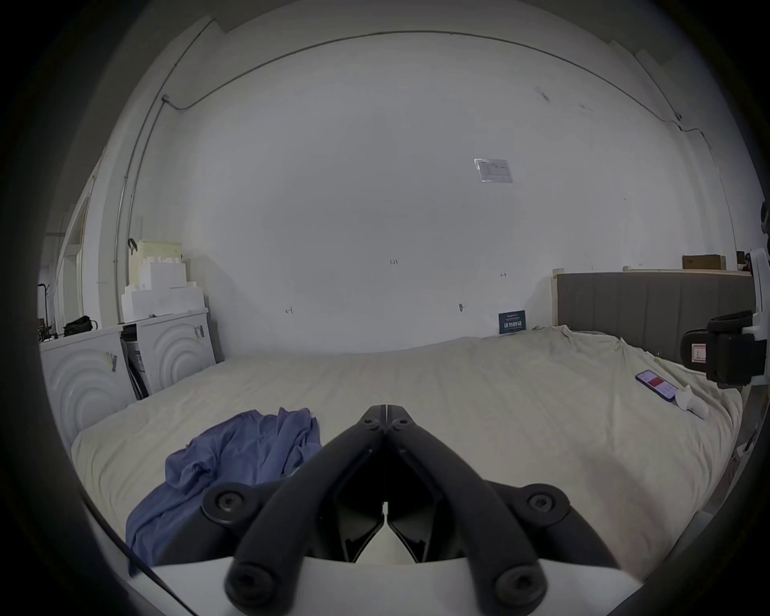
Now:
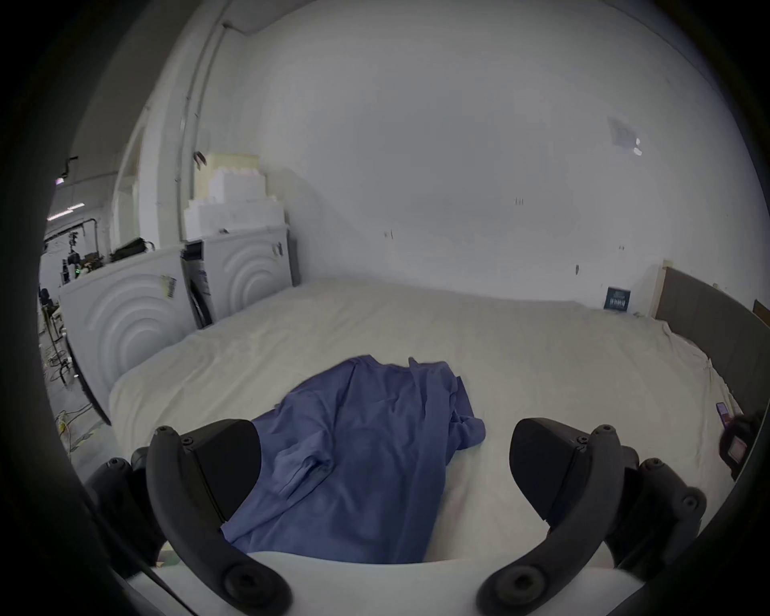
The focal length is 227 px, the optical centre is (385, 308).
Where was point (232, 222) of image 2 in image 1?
[159, 307]
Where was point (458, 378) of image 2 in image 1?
[314, 418]
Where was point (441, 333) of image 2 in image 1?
[319, 388]
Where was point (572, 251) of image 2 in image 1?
[451, 293]
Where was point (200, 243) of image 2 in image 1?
[134, 326]
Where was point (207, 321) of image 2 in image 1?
[144, 394]
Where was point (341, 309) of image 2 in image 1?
[247, 379]
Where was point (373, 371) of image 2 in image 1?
[255, 420]
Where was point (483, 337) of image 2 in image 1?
[353, 386]
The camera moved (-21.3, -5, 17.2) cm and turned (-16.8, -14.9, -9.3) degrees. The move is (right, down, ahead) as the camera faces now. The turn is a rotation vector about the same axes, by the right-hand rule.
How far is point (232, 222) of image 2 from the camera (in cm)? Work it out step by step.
In image 1: (159, 307)
Lens distortion: too large to triangulate
Estimated depth ≈ 87.7 cm
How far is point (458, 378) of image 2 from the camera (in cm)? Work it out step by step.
In image 1: (314, 418)
Lens distortion: too large to triangulate
Estimated depth ≈ 43.9 cm
